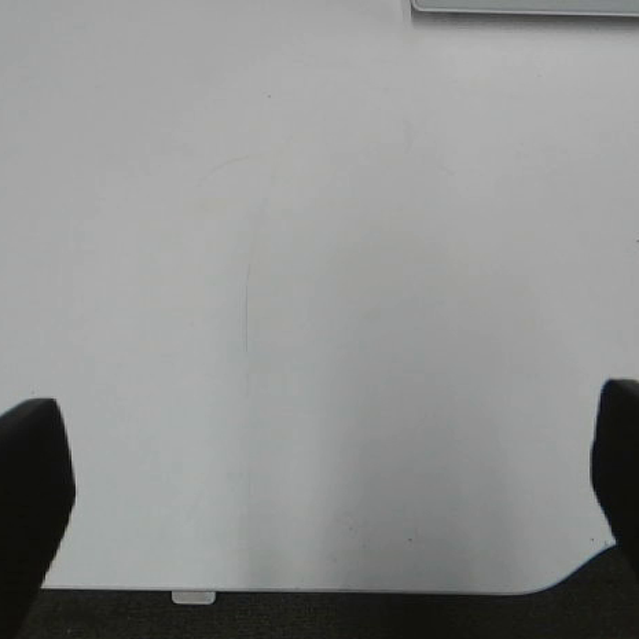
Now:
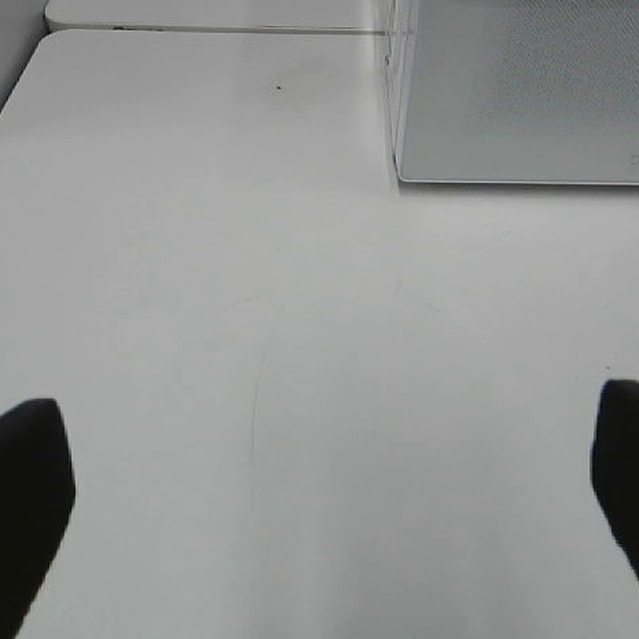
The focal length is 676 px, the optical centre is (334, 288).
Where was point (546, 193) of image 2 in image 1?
[583, 21]
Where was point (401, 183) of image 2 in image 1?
[415, 12]
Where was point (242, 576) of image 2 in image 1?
[233, 467]
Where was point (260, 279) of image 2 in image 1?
[245, 130]
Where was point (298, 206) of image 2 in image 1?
[289, 37]
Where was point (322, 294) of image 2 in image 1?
[317, 149]
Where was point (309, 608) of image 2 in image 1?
[305, 499]
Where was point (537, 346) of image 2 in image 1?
[561, 214]
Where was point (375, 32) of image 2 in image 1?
out of view
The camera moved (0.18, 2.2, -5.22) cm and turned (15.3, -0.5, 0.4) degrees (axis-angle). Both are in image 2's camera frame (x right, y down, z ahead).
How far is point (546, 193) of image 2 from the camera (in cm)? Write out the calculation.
Same point in image 1: (583, 21)
Lens distortion: small
With the camera's turn undone = (583, 21) rotated by (-15.3, 0.5, -0.4) degrees = (572, 212)
Parallax in x = 572 − 546 = 26 px
Pixels from centre = 572 − 334 = 238 px
Depth = (focal length × move right − pixels from centre × move ahead) / parallax = (676 × 0.18 − 238 × (-5.22)) / 26 = (121.68 − (-1242.36)) / 26 = 1364.04 / 26 = 52.5 cm
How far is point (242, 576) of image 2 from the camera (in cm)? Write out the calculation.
Same point in image 1: (233, 467)
Lens distortion: small
With the camera's turn undone = (233, 467) rotated by (-15.3, 0.5, -0.4) degrees = (230, 681)
Parallax in y = 681 − 576 = 105 px
Pixels from centre = 681 − 288 = 393 px
Depth = (focal length × move down − pixels from centre × move ahead) / parallax = (676 × 2.2 − 393 × (-5.22)) / 105 = (1487.2 − (-2051.46)) / 105 = 3538.66 / 105 = 33.7 cm
